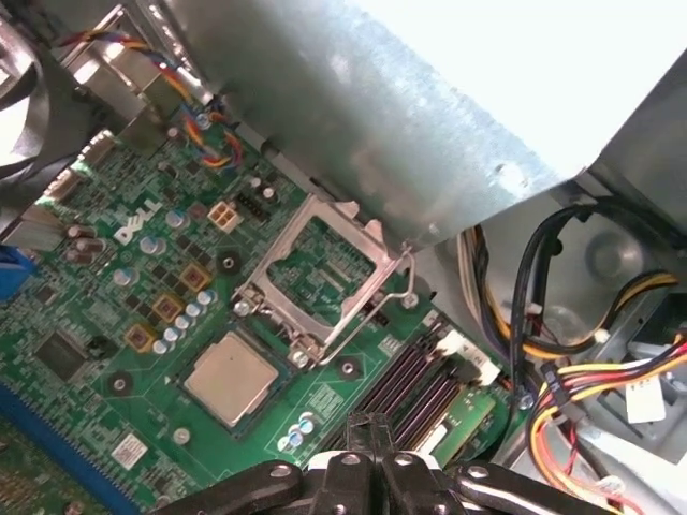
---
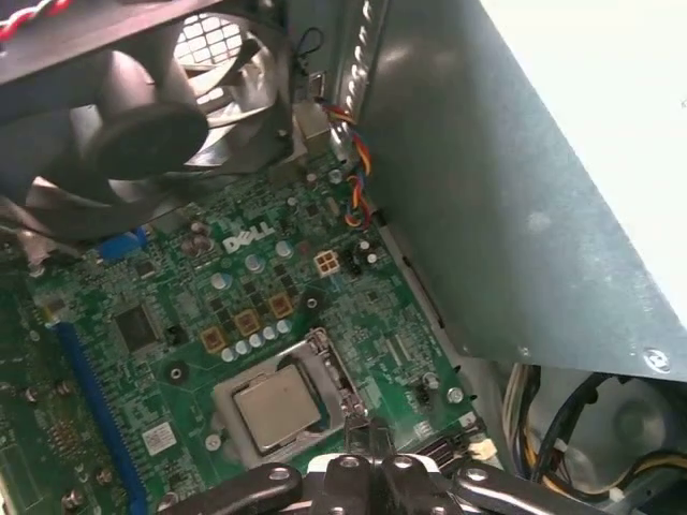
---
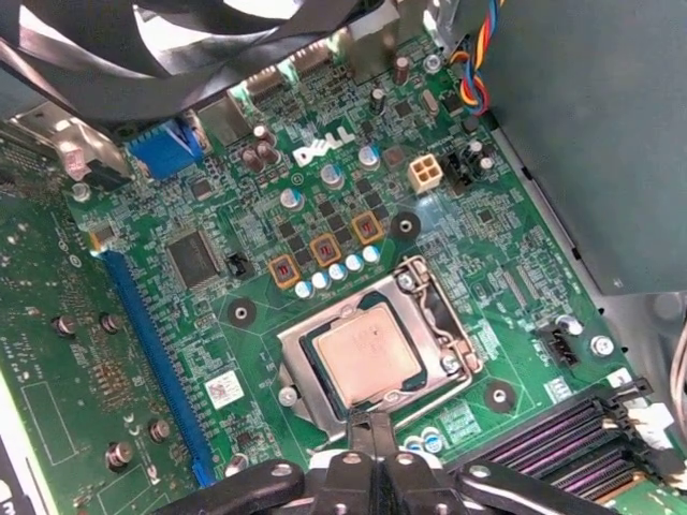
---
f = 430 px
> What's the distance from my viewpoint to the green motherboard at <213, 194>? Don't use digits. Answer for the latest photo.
eighteen centimetres
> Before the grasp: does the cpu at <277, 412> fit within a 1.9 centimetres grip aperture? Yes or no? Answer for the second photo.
no
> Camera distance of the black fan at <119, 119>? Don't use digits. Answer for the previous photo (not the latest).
eleven centimetres
